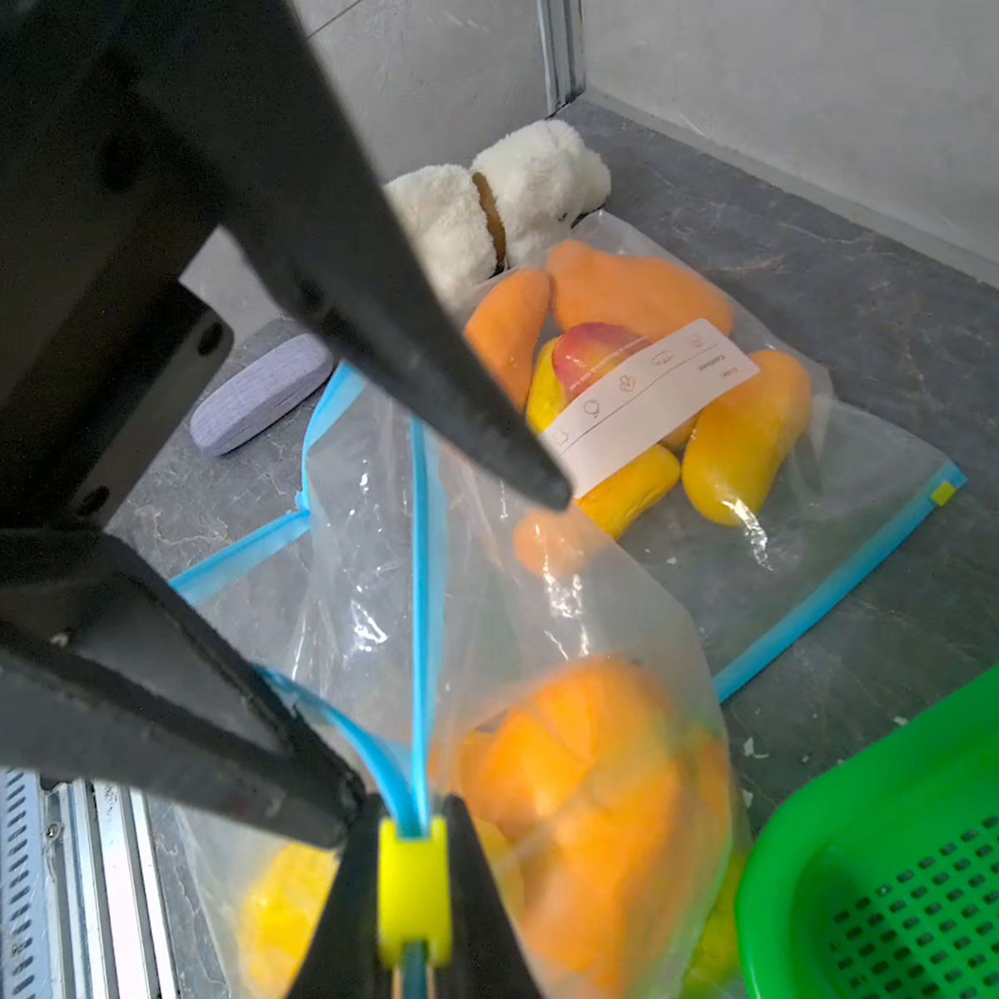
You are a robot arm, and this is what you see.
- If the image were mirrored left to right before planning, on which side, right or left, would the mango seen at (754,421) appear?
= left
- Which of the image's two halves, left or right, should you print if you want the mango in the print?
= right
